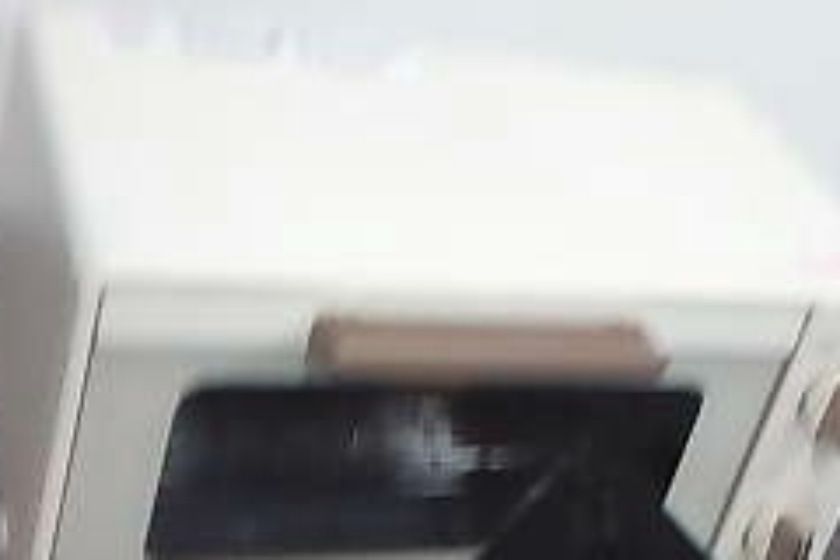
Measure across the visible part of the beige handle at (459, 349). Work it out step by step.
Actual span ≈ 13.6 cm
Edge pixels: (309, 346), (659, 355)
Span in the image = √((659 − 309)² + (355 − 346)²) = 350 px
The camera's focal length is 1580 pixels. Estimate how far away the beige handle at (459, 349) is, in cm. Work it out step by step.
Distance from the camera = focal length × actual span ÷ span in the image = 1580 × 13.6 ÷ 350 = 61.4 cm
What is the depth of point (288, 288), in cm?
55.4
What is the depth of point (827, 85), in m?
1.139
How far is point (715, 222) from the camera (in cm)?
68.5
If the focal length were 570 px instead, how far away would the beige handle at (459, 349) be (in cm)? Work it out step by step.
Distance from the camera = focal length × actual span ÷ span in the image = 570 × 13.6 ÷ 350 = 22.1 cm
